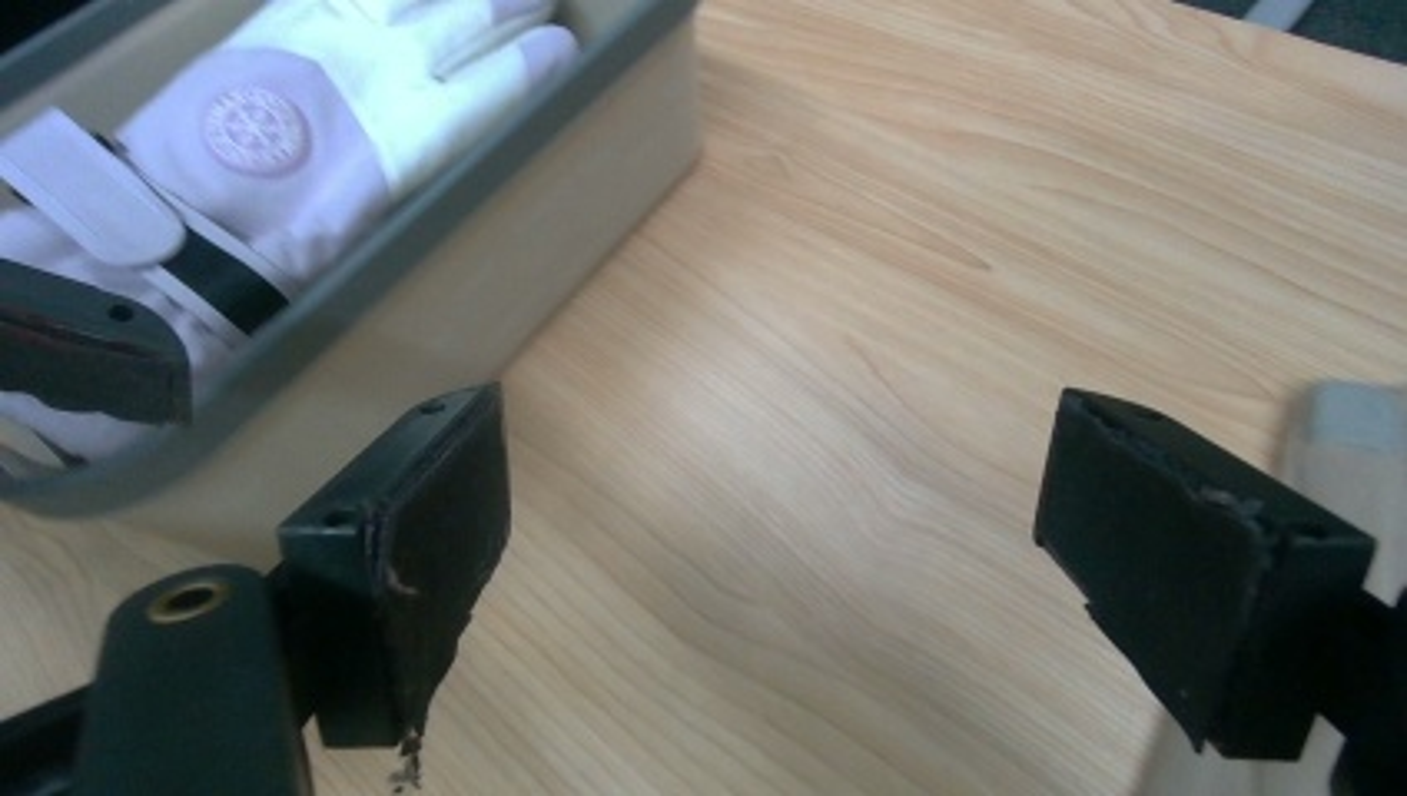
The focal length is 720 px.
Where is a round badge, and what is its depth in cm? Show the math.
Pixel: (257, 127)
Opposite edges: (255, 87), (255, 174)
Span in the image = 174 - 87 = 87 px
Physical span: about 2.9 cm
Distance = focal length * physical span / span in the image = 720 * 2.9 / 87 = 24.0 cm
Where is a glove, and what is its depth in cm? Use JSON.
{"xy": [310, 121], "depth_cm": 24.0}
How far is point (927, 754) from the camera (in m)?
0.191
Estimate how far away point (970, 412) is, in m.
0.240
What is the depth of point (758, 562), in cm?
22.2
